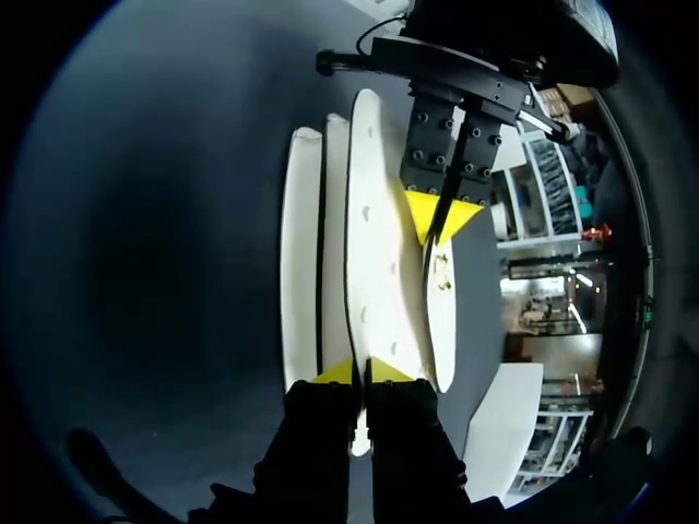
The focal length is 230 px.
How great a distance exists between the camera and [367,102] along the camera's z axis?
0.391 feet

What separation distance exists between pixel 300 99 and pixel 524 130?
9.779 ft

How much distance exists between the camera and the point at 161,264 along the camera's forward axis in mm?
82

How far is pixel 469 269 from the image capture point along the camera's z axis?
37.1 cm

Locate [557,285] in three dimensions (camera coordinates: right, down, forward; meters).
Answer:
(3.126, 0.220, 2.700)

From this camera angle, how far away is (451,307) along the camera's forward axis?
0.17 metres

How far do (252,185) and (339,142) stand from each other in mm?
67

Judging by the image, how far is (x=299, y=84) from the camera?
0.483 ft

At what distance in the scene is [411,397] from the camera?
0.07 metres

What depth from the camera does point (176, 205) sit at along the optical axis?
0.09 m

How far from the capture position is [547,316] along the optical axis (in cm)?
281.2

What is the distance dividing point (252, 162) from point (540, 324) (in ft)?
13.82

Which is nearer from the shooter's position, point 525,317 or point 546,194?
point 546,194

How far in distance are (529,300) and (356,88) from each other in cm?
408.8

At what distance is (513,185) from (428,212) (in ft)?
9.03

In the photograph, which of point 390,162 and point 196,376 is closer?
point 196,376

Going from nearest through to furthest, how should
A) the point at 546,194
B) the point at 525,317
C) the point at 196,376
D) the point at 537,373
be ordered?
the point at 196,376
the point at 537,373
the point at 546,194
the point at 525,317

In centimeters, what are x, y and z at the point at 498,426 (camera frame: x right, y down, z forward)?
(27.8, 31.2, 32.8)

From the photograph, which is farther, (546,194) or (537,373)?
(546,194)

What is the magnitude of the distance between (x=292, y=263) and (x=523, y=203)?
2.79 metres

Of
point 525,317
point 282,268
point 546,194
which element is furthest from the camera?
point 525,317

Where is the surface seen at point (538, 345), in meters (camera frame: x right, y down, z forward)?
(2.897, 1.203, 2.811)

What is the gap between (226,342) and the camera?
0.10 meters
